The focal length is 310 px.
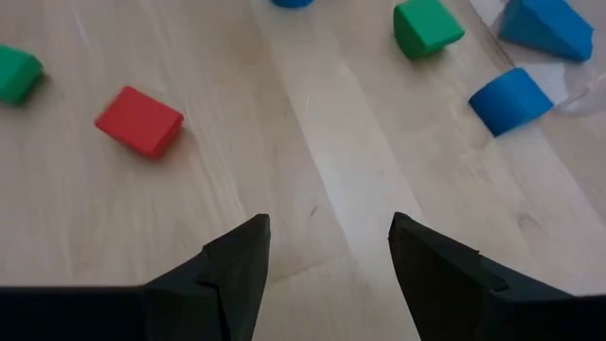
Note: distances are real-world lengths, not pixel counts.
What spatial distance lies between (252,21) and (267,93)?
0.062 metres

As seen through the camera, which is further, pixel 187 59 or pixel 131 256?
pixel 187 59

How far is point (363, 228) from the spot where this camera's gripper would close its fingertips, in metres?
0.064

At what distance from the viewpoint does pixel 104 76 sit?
202mm

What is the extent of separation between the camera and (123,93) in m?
0.173

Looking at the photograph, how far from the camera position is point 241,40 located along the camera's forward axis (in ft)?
0.698

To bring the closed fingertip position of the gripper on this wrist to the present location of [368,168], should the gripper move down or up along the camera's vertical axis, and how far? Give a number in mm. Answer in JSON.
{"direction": "up", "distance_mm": 21}

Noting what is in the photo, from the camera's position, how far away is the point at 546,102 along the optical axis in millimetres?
179

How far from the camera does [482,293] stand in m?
0.060

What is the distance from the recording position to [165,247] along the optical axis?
16.5 cm

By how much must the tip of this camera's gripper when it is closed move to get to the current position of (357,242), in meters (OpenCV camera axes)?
(0.017, 0.019, 0.057)

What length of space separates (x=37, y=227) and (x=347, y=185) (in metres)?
0.173

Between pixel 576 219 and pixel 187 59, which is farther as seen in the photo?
pixel 187 59

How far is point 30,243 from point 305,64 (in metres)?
0.189

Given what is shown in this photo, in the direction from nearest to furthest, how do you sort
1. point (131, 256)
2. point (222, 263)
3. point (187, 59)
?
point (222, 263)
point (131, 256)
point (187, 59)

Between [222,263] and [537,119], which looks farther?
[537,119]

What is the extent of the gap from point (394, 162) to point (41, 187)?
205 mm

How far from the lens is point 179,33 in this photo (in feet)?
0.703

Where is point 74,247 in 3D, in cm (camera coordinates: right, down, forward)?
(-12.4, 4.0, 16.4)

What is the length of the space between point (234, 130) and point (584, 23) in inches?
9.41

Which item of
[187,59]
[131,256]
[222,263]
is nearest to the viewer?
[222,263]

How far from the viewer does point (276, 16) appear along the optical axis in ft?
0.723

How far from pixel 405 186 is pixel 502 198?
55 mm

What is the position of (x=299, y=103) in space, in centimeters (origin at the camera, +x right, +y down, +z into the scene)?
(-0.4, -4.4, 19.6)

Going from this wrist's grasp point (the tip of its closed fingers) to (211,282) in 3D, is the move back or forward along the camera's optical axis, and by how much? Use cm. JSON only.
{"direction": "back", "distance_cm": 4.9}

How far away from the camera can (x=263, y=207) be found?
172 millimetres

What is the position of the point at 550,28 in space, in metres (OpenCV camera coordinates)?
(0.156, -0.092, 0.195)
